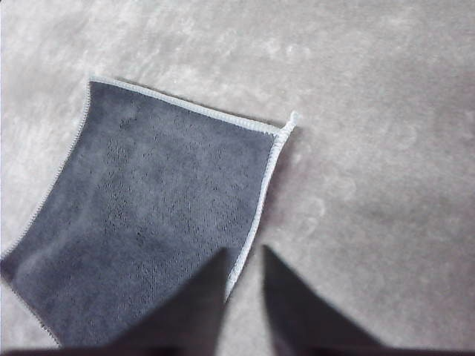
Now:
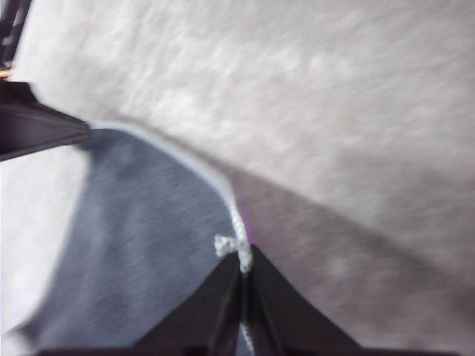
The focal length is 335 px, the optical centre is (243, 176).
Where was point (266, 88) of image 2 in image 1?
[256, 63]
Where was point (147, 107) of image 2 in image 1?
[154, 76]
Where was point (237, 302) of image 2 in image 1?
on the gripper
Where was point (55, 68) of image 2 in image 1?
[44, 47]
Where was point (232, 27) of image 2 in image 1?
[232, 25]
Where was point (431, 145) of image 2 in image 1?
[351, 90]
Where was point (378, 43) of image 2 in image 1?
[327, 40]
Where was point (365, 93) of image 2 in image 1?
[318, 65]
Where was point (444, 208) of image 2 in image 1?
[355, 119]
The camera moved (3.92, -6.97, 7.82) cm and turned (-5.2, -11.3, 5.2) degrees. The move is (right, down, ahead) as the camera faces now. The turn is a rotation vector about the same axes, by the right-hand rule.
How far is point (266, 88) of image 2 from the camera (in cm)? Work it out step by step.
Same point in image 1: (256, 63)
Lens distortion: small
Corrected for the turn = (256, 63) rotated by (5.2, 11.3, -5.2) degrees = (313, 21)
Shift in y = 21 - 88 = -67 px
Pixels from centre = 21 - 176 = -155 px
Depth = (focal length × move down - pixels from centre × move ahead) / shift = (335 × (-6.97) - (-155) × 7.82) / (-67) = (-2334.95 - (-1212.1)) / (-67) = -1122.85 / (-67) = 16.8 cm
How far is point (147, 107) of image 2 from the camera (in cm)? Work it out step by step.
Same point in image 1: (154, 76)
Lens distortion: small
Corrected for the turn = (154, 76) rotated by (5.2, 11.3, -5.2) degrees = (210, 52)
Shift in x = 210 - 147 = 63 px
Pixels from centre = 210 - 243 = -33 px
Depth = (focal length × move right - pixels from centre × move ahead) / shift = (335 × 3.92 - (-33) × 7.82) / 63 = (1313.2 - (-258.06)) / 63 = 1571.26 / 63 = 24.9 cm
